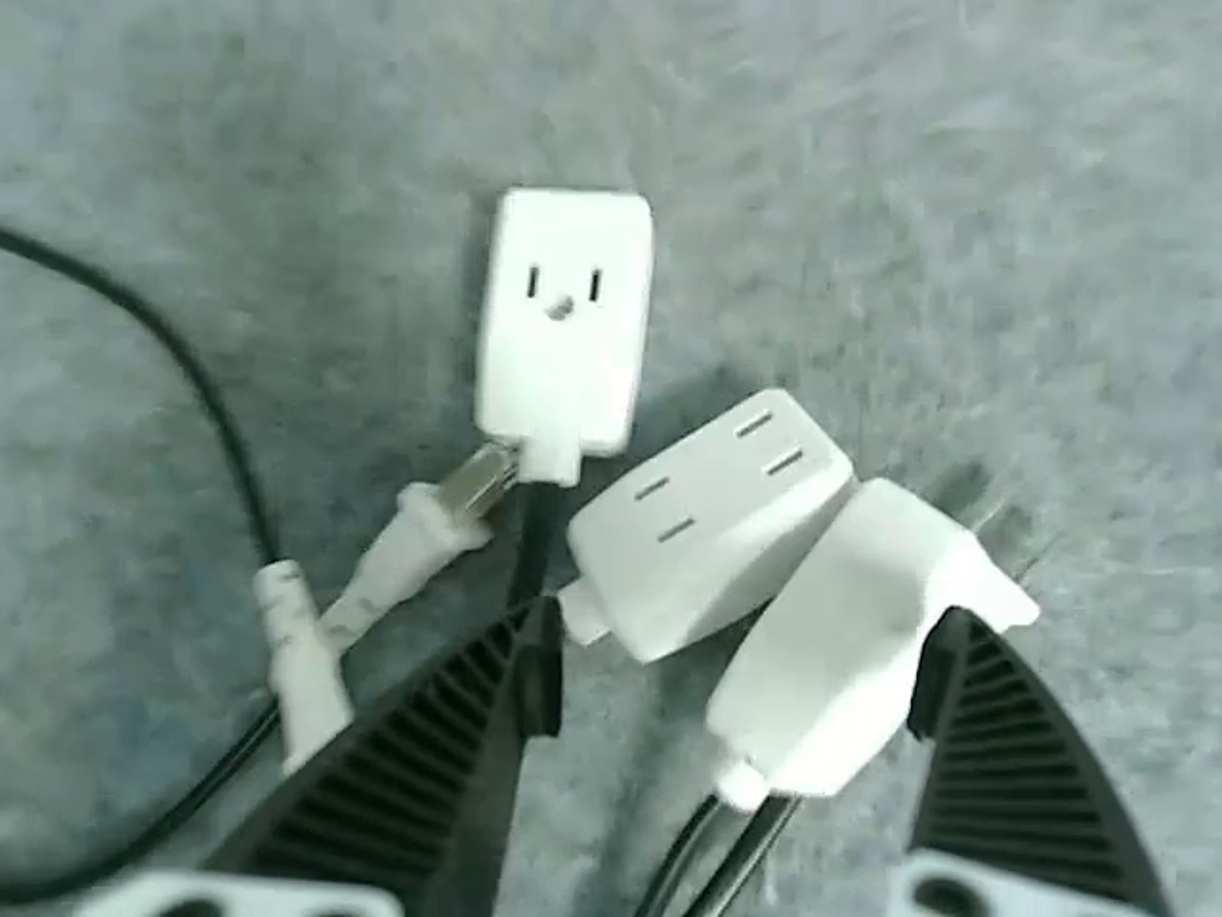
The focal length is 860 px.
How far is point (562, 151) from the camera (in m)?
0.193
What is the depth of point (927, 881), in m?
0.073
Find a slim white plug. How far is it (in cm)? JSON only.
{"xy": [430, 535], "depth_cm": 15.9}
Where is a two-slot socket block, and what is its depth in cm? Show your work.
Location: (688, 522)
Edges: (590, 604), (836, 447)
Apparent span = sqrt((836 - 590)^2 + (604 - 447)^2) = 292 px
Actual span: about 5.2 cm
Distance = focal length * actual span / apparent span = 860 * 5.2 / 292 = 15.3 cm
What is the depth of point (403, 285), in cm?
19.0
